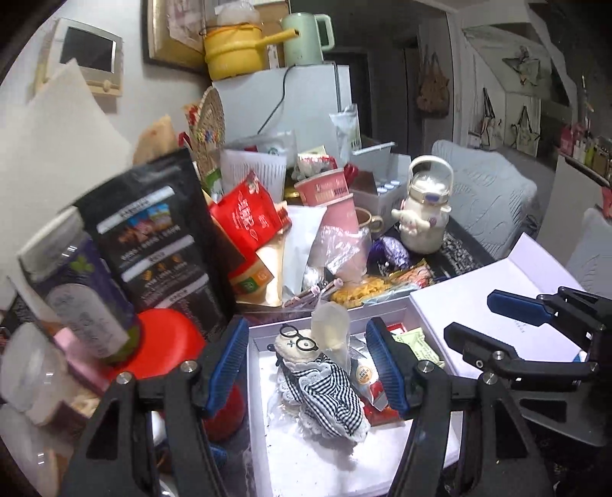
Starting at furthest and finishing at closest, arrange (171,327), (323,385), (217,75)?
(217,75)
(323,385)
(171,327)

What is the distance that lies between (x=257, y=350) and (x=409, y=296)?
0.220 meters

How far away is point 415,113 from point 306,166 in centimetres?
261.0

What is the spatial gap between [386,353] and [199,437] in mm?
76

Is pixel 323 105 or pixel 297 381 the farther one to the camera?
pixel 323 105

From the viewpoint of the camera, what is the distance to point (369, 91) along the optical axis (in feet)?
9.496

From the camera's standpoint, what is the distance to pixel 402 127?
2611 millimetres

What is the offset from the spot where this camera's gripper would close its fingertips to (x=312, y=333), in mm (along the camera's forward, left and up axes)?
(99, -8, -41)

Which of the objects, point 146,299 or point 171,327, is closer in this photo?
point 171,327

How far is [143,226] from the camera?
0.185m

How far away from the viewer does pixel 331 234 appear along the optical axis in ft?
1.034

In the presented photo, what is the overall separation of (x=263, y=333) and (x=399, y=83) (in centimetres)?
338.0

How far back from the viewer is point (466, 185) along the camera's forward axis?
554 millimetres

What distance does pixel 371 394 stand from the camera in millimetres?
202

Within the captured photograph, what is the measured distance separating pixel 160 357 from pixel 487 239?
2.198 ft

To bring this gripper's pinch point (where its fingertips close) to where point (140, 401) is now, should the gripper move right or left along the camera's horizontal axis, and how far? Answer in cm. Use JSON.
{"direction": "left", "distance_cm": 5.9}

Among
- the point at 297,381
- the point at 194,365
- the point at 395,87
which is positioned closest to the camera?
the point at 194,365

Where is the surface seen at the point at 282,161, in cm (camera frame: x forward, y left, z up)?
(39.7, 4.1, 17.5)

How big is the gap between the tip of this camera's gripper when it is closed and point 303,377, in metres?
0.105

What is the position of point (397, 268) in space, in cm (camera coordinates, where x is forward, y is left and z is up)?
(40.9, -17.0, -1.8)

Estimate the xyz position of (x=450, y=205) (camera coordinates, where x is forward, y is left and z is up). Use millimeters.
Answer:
(621, -457, 164)

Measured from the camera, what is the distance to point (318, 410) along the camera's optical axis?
0.584ft

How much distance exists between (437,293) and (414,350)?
0.094 m

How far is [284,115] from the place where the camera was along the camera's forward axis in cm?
74.3

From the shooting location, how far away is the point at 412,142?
2523mm

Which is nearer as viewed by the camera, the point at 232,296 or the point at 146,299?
the point at 146,299

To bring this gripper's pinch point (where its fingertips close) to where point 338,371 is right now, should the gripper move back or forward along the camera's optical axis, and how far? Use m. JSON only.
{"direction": "forward", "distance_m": 0.079}
